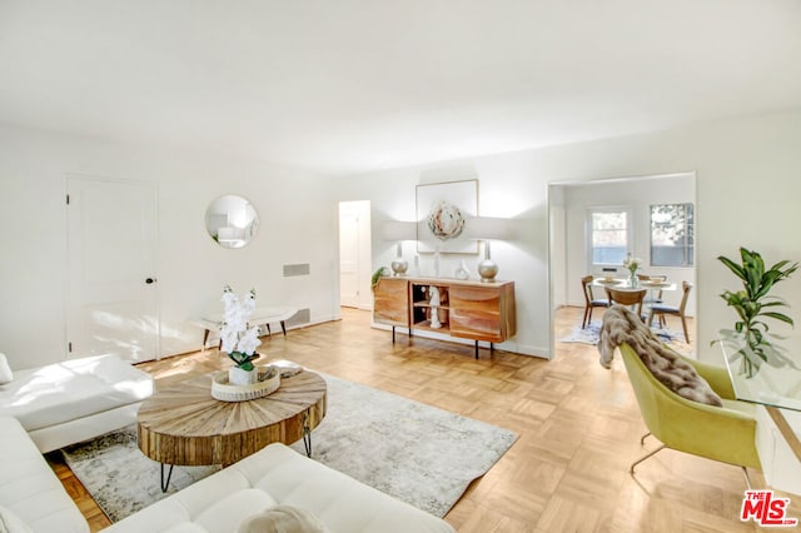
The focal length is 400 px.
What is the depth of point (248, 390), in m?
2.305
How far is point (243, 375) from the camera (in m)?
2.332
